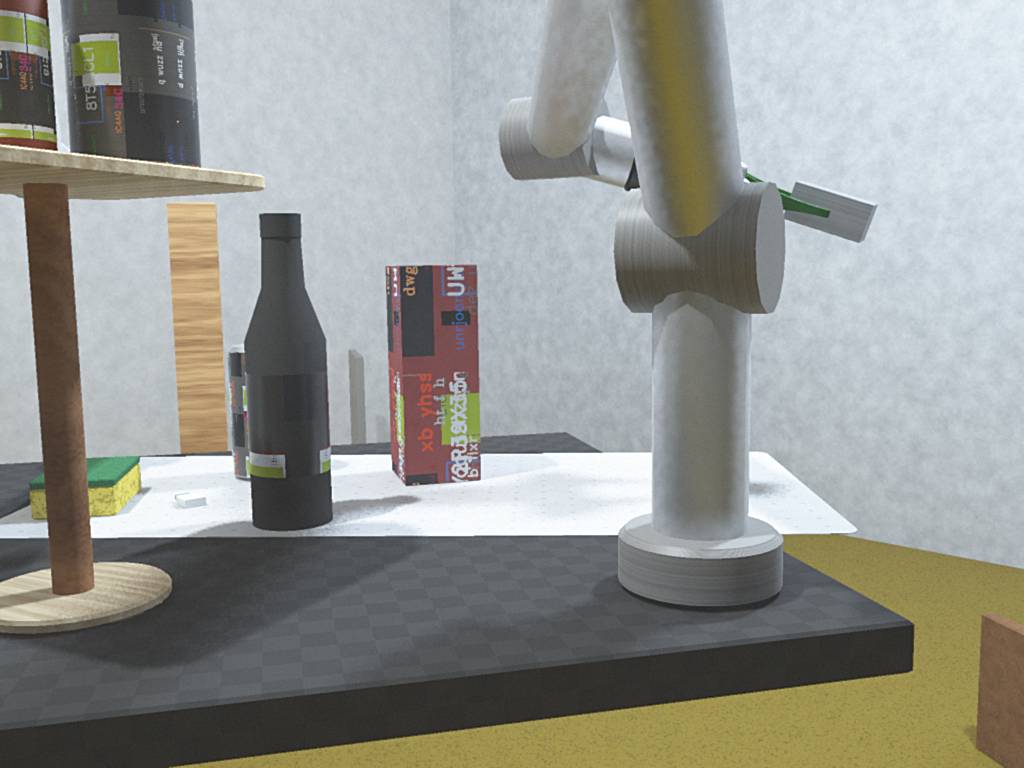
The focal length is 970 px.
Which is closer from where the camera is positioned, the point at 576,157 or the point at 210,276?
the point at 576,157

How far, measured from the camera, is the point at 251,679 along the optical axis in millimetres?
456

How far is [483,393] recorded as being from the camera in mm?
5149

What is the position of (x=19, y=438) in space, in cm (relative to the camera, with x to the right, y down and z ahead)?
(-186.2, 20.6, 367.4)

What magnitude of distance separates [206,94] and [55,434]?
3.925 m

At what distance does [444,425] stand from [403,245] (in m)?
4.180

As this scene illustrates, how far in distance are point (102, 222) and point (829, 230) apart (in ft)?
11.683

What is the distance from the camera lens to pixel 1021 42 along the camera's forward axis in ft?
10.510

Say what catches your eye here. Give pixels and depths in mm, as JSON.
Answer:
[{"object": "box", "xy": [433, 373], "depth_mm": 848}, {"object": "plug", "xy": [190, 500], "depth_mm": 785}]

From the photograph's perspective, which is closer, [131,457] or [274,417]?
[274,417]

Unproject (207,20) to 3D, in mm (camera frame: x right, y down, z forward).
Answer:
(-1283, -1532, 4094)

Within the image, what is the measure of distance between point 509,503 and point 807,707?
6.013ft

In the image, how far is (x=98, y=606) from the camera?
53.5 cm

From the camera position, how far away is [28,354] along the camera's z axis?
3.676m

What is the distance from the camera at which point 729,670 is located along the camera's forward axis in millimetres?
494

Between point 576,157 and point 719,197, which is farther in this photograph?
point 576,157

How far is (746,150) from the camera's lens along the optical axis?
12.924 feet

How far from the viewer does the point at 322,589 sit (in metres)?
0.583
